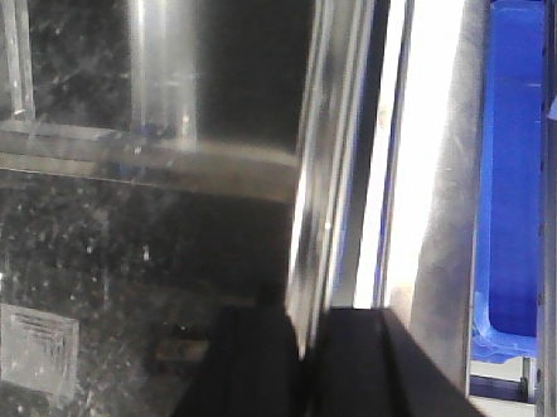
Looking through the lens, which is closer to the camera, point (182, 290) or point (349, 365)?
point (349, 365)

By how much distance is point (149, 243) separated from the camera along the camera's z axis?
0.202m

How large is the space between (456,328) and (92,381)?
13.0cm

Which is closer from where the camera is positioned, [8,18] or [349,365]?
[349,365]

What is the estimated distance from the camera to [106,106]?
0.687ft

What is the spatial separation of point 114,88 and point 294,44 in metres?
0.062

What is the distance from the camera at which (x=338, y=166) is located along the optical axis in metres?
0.190

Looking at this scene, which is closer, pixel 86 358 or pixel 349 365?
pixel 349 365

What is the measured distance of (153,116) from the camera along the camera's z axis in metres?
0.206

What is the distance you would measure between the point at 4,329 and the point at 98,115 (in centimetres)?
7.6

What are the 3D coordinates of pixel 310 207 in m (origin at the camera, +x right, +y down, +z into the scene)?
(0.010, 0.000, 0.191)

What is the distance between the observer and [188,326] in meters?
0.195

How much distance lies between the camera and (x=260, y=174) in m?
0.195

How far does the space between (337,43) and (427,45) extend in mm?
81

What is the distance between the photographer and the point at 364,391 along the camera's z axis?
0.093m

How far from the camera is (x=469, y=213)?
24.5 cm

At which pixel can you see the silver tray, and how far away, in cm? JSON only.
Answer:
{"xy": [90, 216], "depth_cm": 20.7}

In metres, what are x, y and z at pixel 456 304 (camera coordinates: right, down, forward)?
(0.069, 0.037, 0.240)
